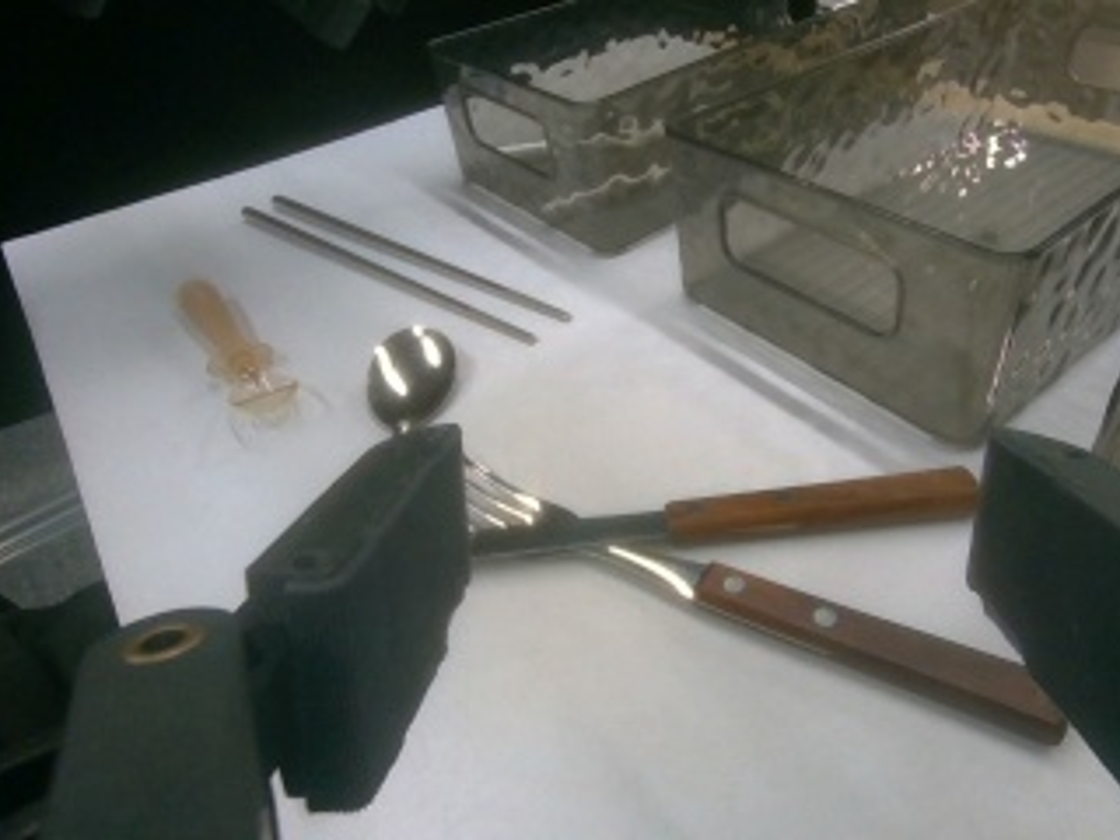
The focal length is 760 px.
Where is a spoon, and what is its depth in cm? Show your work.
Position in the image: (411, 372)
Opposite edges: (369, 379), (453, 379)
Size in the image = 453 - 369 = 84 px
Real size ≈ 3.3 cm
Depth = focal length * real size / size in the image = 760 * 3.3 / 84 = 29.9 cm
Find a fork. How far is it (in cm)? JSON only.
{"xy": [943, 670], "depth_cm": 19.0}
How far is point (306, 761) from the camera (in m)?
0.07
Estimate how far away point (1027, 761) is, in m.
0.18
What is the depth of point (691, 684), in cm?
20.5
